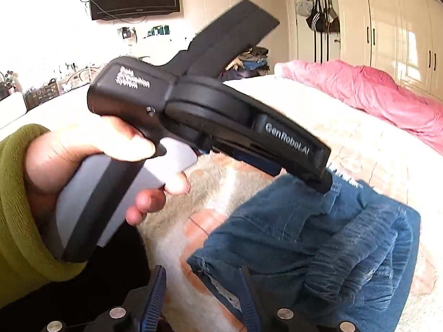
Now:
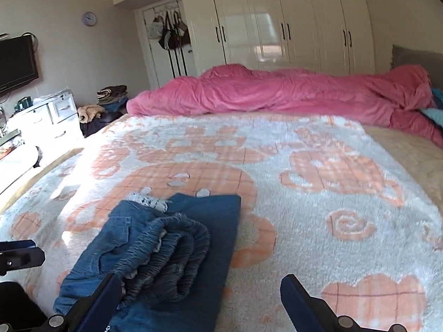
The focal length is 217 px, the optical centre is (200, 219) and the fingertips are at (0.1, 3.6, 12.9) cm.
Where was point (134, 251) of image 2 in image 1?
[360, 232]
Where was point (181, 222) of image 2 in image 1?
[403, 223]
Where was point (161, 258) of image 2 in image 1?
[380, 254]
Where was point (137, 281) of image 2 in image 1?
[358, 274]
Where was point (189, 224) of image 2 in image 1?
[407, 227]
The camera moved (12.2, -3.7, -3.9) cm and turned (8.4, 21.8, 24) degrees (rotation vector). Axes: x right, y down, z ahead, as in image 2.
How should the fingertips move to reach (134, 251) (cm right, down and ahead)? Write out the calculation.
In image 1: (360, 232)
Lens distortion: too large to triangulate
Estimated depth ≈ 19.5 cm
Right of the camera ≈ -6.2 cm
Down from the camera ≈ 3.0 cm
Offset = (right, down, depth) − fingertips = (-6.2, 3.0, 19.5) − (0.1, 3.6, 12.9) = (-6.3, -0.6, 6.6) cm
If I closed now, would that point be between the fingertips? no
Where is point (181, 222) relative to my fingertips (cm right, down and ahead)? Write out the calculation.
In image 1: (403, 223)
Lens distortion: too large to triangulate
Estimated depth ≈ 21.6 cm
Right of the camera = (x − centre x) × depth ÷ focal length = (181 − 200) × 21.6 ÷ 217 = -1.9 cm
Down from the camera = (y − centre y) × depth ÷ focal length = (222 − 219) × 21.6 ÷ 217 = 0.3 cm
Offset = (right, down, depth) − fingertips = (-1.9, 0.3, 21.6) − (0.1, 3.6, 12.9) = (-2.0, -3.3, 8.7) cm
If I closed now, would that point be between the fingertips? no
